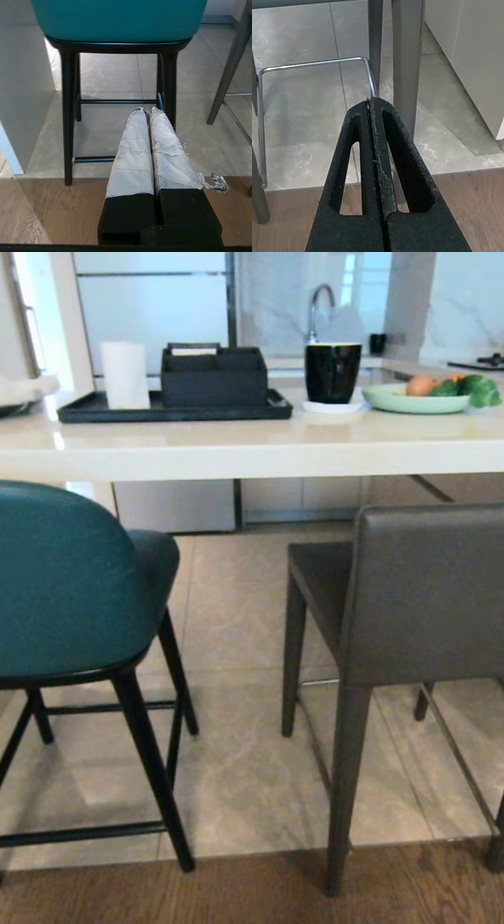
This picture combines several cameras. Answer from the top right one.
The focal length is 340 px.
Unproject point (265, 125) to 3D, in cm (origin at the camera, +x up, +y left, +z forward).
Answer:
(0.1, 38.3, 113.7)

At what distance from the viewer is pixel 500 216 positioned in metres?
0.920

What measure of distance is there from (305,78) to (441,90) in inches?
20.67

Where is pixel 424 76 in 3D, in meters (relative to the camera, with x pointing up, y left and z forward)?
(0.195, -0.175, 1.364)

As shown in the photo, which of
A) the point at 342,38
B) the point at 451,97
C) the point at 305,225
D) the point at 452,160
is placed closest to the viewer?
the point at 305,225

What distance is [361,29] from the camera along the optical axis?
1.644m

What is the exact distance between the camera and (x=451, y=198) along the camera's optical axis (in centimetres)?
95.0

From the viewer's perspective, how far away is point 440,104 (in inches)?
48.87

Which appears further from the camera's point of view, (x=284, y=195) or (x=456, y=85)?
(x=456, y=85)

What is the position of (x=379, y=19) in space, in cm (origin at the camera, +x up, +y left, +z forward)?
(31.9, -0.1, 103.3)

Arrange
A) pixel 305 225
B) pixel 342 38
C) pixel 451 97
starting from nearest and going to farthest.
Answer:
pixel 305 225 < pixel 451 97 < pixel 342 38

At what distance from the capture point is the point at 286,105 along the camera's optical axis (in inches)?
47.90

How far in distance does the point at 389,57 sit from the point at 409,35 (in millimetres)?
868

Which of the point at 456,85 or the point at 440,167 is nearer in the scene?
the point at 440,167

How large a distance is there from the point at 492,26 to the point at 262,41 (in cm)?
105.1

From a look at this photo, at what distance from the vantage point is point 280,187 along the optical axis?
954 mm

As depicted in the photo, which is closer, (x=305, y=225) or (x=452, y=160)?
(x=305, y=225)

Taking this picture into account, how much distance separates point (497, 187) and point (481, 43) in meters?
0.403

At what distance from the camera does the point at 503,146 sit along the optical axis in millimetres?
1083

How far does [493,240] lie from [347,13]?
1316 mm

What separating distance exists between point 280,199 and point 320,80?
1.830ft

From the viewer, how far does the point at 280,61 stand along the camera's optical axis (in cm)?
143.2

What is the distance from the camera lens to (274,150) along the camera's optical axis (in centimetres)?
105.6
